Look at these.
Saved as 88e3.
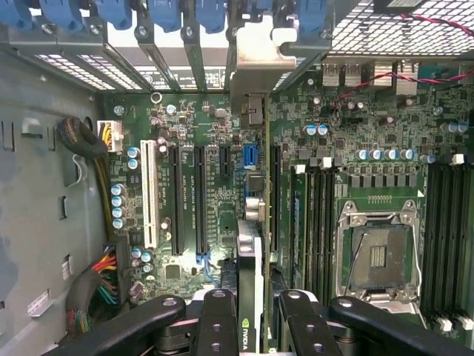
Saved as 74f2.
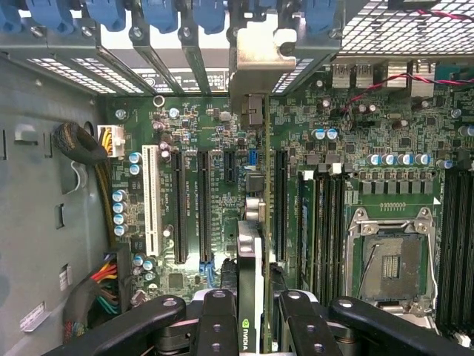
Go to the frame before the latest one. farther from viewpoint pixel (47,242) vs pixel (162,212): pixel (162,212)
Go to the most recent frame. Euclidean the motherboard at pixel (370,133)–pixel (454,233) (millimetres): 114
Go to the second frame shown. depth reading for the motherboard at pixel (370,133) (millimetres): 236
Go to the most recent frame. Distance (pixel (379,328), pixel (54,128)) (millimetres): 188
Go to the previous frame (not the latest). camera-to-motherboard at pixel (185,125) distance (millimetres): 239
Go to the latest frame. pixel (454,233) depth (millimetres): 246
